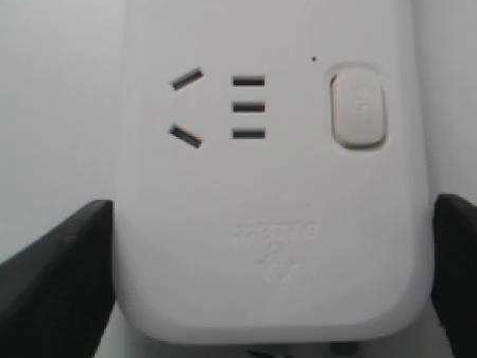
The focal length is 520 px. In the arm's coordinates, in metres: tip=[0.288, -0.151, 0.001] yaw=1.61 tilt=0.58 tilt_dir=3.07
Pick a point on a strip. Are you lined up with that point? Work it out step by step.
Strip: at (271, 204)
Going straight down, the gripper lands at: (276, 257)
Error right in the image ≈ -0.003 m
Error up in the image ≈ 0.011 m
Image right, in the arm's axes = (cos(yaw), sin(yaw)) = (cos(1.61), sin(1.61)) = (-0.039, 0.999)
Image up, in the arm's axes = (-sin(yaw), cos(yaw)) = (-0.999, -0.039)
Move = error right · image right + error up · image up = -0.003 · (-0.039, 0.999) + 0.011 · (-0.999, -0.039) = (-0.011, -0.003) m
Goal = tip + move = (0.288, -0.151) + (-0.011, -0.003) = (0.277, -0.154) m
Distance to move = √((-0.011)² + (-0.003)²) = 0.011 m
Lined up (within 0.02 m)? 0.011 < 0.02, so yes
